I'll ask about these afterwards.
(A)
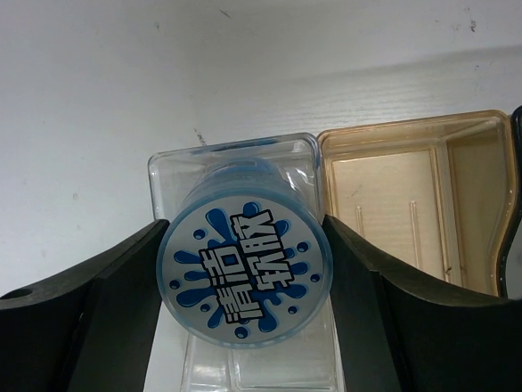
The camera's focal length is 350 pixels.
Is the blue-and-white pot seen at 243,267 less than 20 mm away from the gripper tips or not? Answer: No
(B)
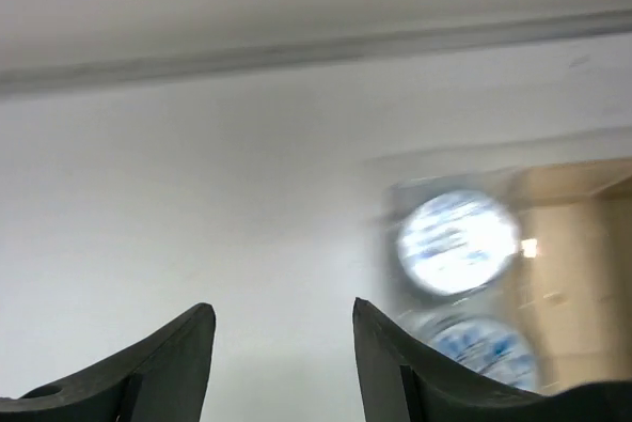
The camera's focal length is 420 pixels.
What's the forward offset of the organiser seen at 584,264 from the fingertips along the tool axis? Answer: 110 mm
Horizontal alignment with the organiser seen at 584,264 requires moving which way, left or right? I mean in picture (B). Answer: Right
